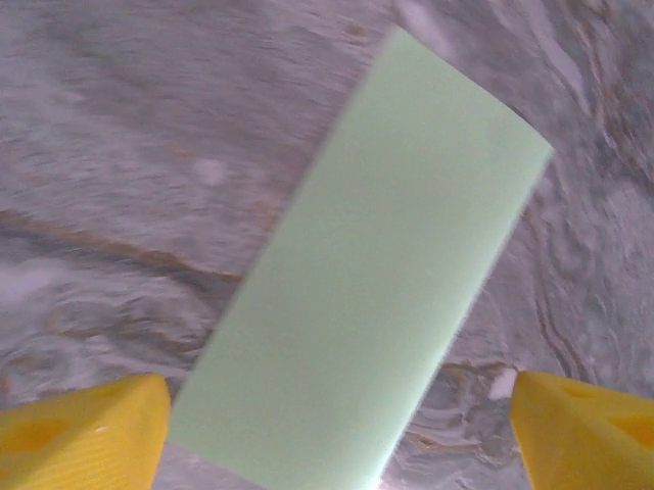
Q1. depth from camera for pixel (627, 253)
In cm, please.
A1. 22.5

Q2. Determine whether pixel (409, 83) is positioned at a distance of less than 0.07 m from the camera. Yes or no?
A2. No

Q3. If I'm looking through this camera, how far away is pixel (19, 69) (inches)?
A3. 5.3

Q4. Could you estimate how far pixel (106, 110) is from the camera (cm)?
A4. 14.4

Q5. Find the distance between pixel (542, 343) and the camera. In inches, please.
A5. 8.3

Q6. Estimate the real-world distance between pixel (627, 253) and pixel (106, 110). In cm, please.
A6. 26.8

